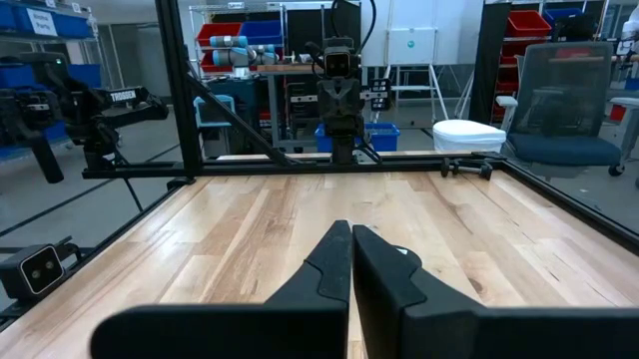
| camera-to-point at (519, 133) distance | 207 centimeters |
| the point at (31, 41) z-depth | 346 centimeters |
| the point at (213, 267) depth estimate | 42 centimeters |
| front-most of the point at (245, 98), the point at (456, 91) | The point at (245, 98) |
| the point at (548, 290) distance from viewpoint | 35 centimeters |
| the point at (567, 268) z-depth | 39 centimeters |
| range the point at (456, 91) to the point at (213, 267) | 508 centimeters |
